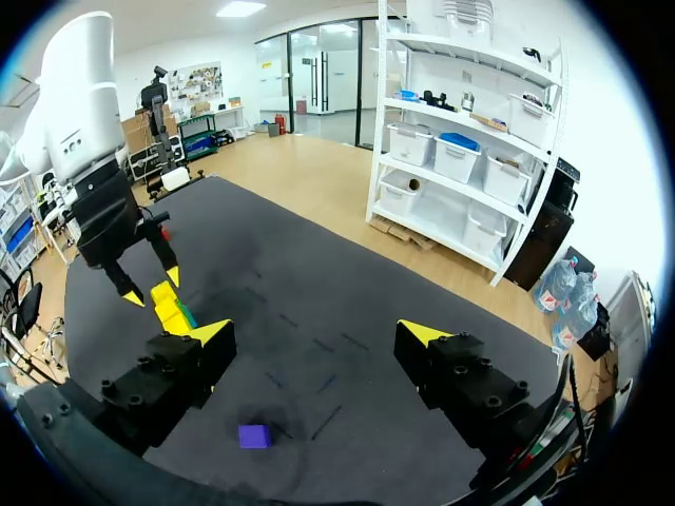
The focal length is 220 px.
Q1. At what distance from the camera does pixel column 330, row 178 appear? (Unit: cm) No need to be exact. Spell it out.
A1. two hundred thirty centimetres

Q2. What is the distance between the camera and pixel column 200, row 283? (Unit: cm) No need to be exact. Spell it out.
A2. thirty-seven centimetres

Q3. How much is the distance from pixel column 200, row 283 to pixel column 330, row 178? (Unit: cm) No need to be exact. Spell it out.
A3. two hundred eleven centimetres

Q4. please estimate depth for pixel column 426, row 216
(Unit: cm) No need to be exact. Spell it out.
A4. one hundred forty-eight centimetres

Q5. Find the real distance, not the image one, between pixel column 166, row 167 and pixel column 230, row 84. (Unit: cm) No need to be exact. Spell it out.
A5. two hundred fifty-four centimetres

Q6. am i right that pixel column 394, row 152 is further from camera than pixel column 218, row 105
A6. no

